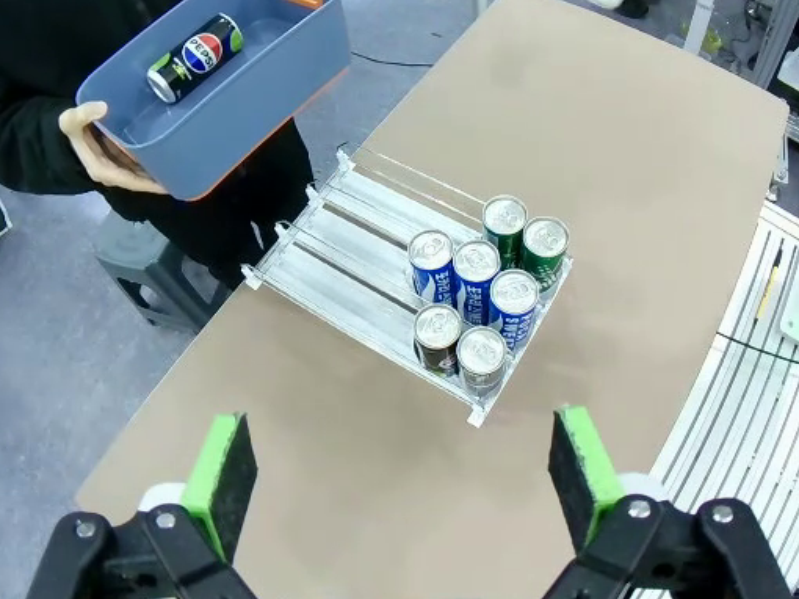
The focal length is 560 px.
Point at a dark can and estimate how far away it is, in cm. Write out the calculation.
Pixel: (437, 320)
Opposite edges: (415, 340), (458, 340)
Size in pixels = 458 - 415 = 43 px
Actual size ≈ 4.5 cm
Distance = focal length · actual size / size in pixels = 560 · 4.5 / 43 = 58.6 cm
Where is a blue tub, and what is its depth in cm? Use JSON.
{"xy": [190, 143], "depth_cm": 52.8}
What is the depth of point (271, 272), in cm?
78.3
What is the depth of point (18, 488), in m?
1.497
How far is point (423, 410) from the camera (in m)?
0.671
